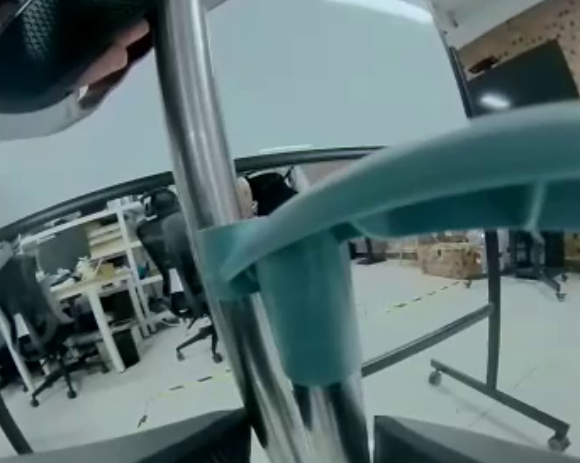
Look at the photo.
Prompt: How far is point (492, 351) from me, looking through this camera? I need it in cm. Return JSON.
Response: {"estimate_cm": 58.5}

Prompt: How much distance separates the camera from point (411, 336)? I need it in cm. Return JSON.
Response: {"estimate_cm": 129.5}

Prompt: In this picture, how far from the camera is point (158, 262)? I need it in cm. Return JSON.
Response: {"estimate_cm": 166.7}

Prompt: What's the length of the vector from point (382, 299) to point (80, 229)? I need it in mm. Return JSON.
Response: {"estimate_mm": 3180}

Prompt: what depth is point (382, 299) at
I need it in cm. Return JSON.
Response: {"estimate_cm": 208.3}

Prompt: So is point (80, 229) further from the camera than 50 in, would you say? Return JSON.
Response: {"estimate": true}

